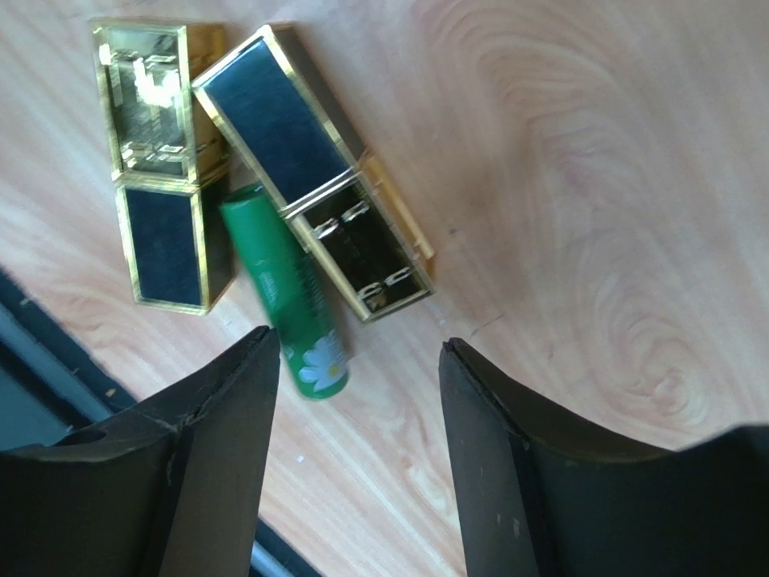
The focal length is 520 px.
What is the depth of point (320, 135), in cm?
11.9
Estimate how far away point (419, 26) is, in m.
0.12
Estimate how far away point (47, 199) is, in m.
0.16
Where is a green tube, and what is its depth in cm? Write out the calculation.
Position in the image: (292, 295)
Edges: (261, 303), (318, 277)
Apparent size = sqrt((318 - 261)^2 + (303 - 277)^2) = 63 px
Actual size: about 1.8 cm
Depth = focal length * actual size / apparent size = 520 * 1.8 / 63 = 14.9 cm
